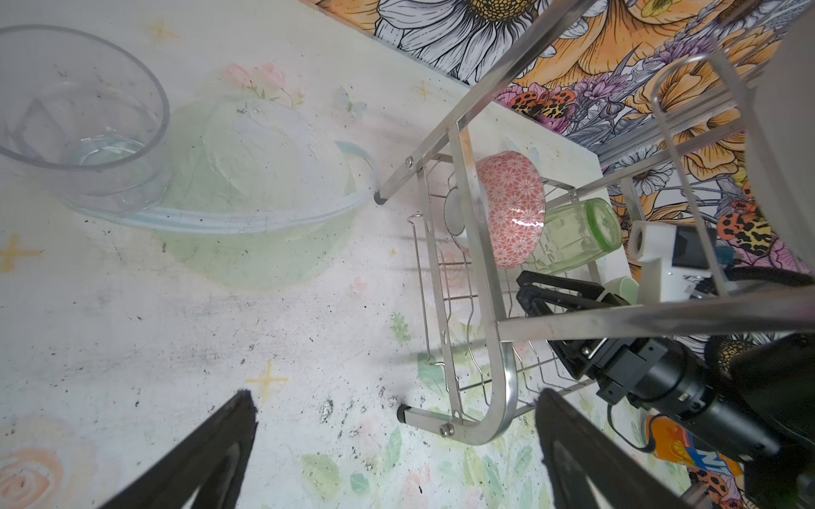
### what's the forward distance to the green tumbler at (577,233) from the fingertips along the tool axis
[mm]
240 millimetres

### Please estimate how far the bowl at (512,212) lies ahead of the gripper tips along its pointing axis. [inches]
7.0 inches

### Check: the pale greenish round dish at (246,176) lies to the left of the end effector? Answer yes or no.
Yes

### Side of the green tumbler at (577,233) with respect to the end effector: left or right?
Right

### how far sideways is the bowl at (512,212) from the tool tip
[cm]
Right by 10.5 centimetres

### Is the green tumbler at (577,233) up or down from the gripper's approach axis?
Down

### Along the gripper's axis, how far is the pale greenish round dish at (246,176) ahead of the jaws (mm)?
219 millimetres

